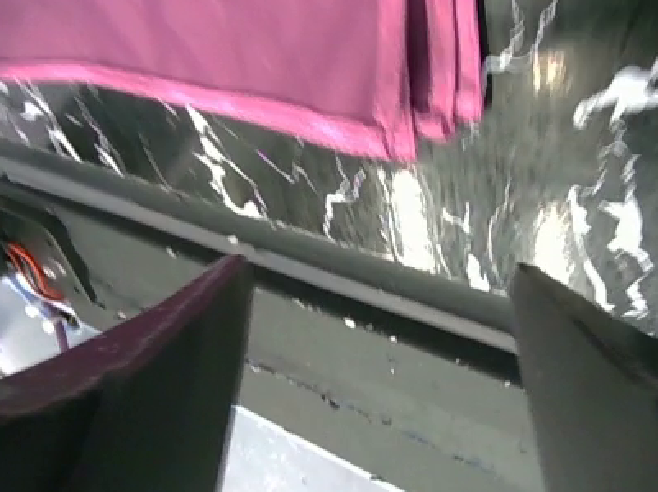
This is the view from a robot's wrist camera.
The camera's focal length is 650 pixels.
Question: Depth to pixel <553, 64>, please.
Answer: Close to 14.5 cm.

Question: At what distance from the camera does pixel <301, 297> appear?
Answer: 28.8 cm.

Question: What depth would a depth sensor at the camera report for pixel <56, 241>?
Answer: About 40.6 cm from the camera.

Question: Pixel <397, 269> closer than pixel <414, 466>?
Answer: yes

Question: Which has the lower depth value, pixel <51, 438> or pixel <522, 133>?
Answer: Pixel <51, 438> is nearer.

